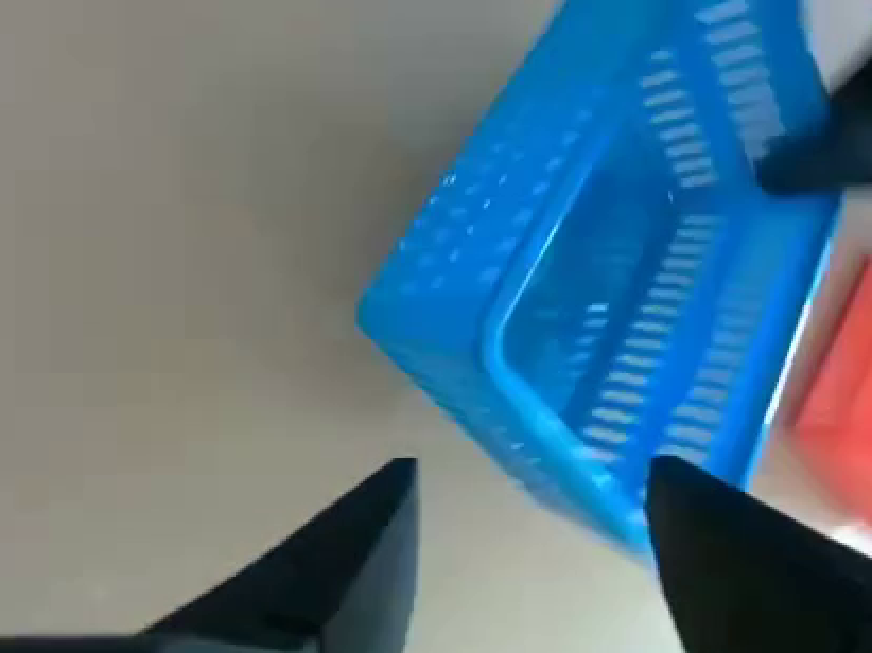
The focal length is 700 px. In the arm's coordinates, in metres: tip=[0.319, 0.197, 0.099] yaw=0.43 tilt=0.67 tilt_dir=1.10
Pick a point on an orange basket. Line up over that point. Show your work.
Orange basket: at (860, 431)
Where the gripper would land: (333, 460)
Error right in the picture ~ 0.223 m
Error up in the picture ~ 0.006 m
Picture right, in the arm's axes = (cos(yaw), sin(yaw)) = (cos(0.43), sin(0.43)) = (0.909, 0.417)
Picture up, in the arm's axes = (-sin(yaw), cos(yaw)) = (-0.417, 0.909)
Move = error right * picture right + error up * picture up = 0.223 * (0.909, 0.417) + 0.006 * (-0.417, 0.909) = (0.200, 0.098) m
Goal = tip + move = (0.319, 0.197) + (0.200, 0.098) = (0.519, 0.295) m
Length of the move = sqrt(0.200**2 + 0.098**2) = 0.223 m
Lined up before moving (within 0.02 m)? 0.223 >= 0.02, so no
